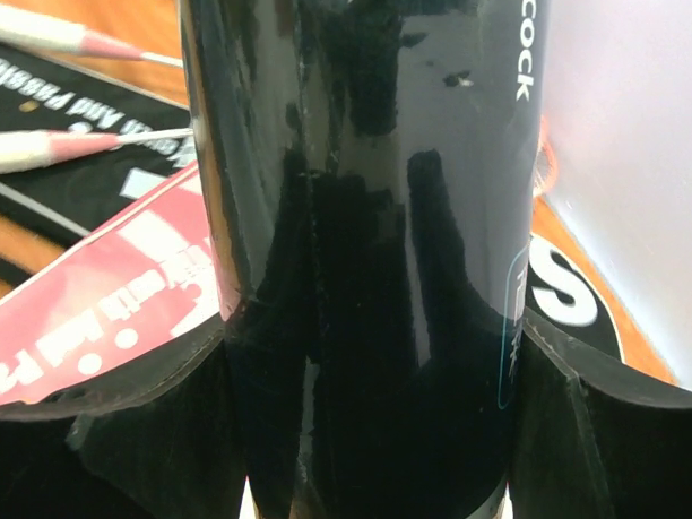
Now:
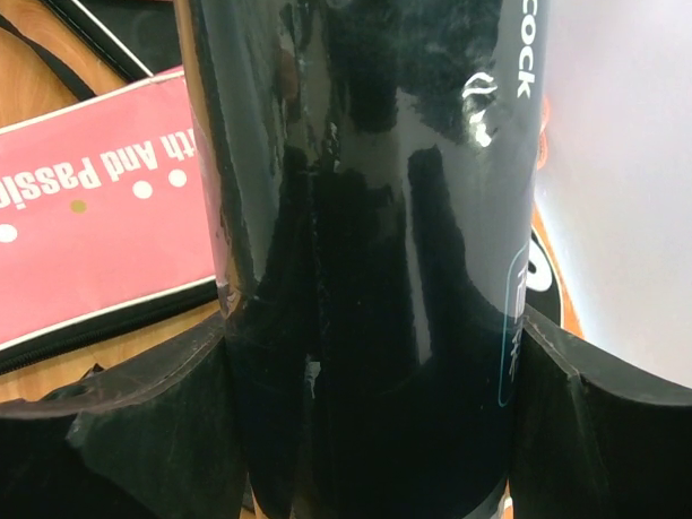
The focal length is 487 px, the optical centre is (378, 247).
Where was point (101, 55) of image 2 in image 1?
[36, 230]
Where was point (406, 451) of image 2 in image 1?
moved
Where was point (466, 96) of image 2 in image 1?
moved
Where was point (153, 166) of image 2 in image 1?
[97, 336]
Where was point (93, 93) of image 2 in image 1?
[28, 274]
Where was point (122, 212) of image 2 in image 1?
hidden
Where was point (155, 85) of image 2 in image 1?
[87, 247]
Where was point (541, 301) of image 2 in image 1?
[588, 337]
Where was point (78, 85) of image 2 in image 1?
[12, 273]
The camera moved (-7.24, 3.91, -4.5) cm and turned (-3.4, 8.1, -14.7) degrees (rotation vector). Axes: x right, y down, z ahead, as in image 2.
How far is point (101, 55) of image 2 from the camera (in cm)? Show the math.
Same point in image 1: (36, 230)
Lens distortion: small
With the camera's turn undone = (36, 230) rotated by (3.4, -8.1, 14.7) degrees = (-60, 90)
Parallax in x = -60 - 101 = -161 px
Pixels from centre = -60 - 378 = -438 px
Depth = (focal length · move right - pixels from centre · move ahead) / parallax = (487 · (-7.24) - (-438) · (-4.5)) / (-161) = (-3525.88 - 1971) / (-161) = -5496.88 / (-161) = 34.1 cm
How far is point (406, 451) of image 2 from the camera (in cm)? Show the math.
Same point in image 1: it moved, so can't triangulate
Depth by eye ≈ 8.8 cm
